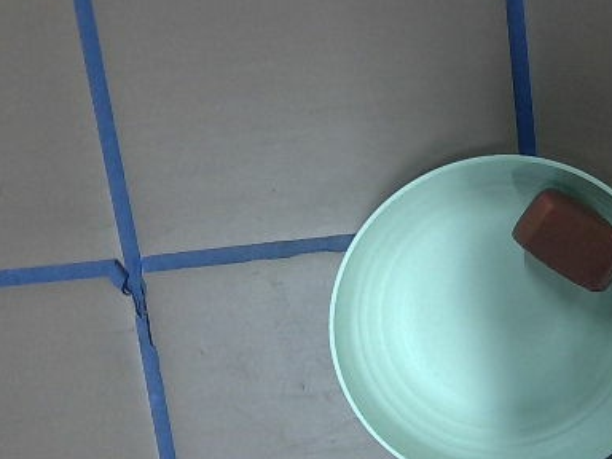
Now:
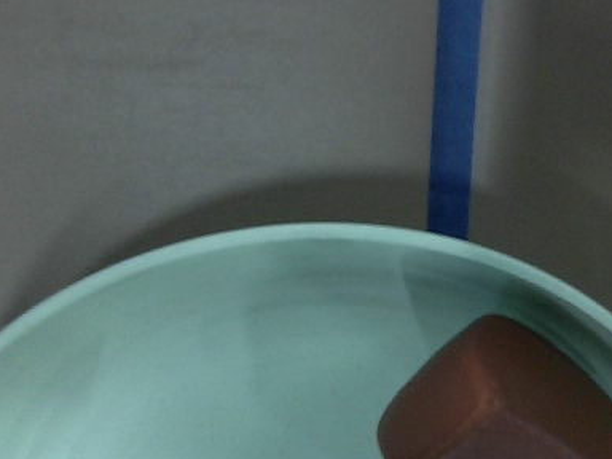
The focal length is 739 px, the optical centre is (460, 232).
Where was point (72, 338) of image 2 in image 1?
[393, 216]
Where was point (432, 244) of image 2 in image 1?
[521, 159]
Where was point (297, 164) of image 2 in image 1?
[465, 144]
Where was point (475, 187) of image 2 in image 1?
[537, 143]
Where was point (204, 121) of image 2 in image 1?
[429, 132]
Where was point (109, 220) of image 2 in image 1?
[396, 176]
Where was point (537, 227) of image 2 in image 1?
[566, 156]
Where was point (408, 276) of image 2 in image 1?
[515, 179]
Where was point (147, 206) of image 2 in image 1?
[410, 168]
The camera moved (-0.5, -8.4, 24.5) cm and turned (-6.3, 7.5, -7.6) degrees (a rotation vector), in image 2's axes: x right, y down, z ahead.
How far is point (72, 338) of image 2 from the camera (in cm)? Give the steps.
In image 1: (393, 216)
Lens distortion: small
With the camera's turn undone = (393, 216) rotated by (6.3, -7.5, 7.6) degrees = (301, 118)
Disparity in x = 301 − 72 = 229 px
Pixels from centre = 301 − 460 = -159 px
Depth = (focal length × move right − pixels from centre × move ahead) ÷ disparity = (739 × (-0.5) − (-159) × 24.5) ÷ 229 = (-369.5 − (-3895.5)) ÷ 229 = 3526 ÷ 229 = 15.4 cm
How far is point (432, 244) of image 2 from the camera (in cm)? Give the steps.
In image 1: (521, 159)
Lens distortion: small
With the camera's turn undone = (521, 159) rotated by (6.3, -7.5, 7.6) degrees = (439, 79)
Disparity in y = 79 − 244 = -165 px
Pixels from centre = 79 − 232 = -153 px
Depth = (focal length × move down − pixels from centre × move ahead) ÷ disparity = (739 × (-8.4) − (-153) × 24.5) ÷ (-165) = (-6207.6 − (-3748.5)) ÷ (-165) = -2459.1 ÷ (-165) = 14.9 cm
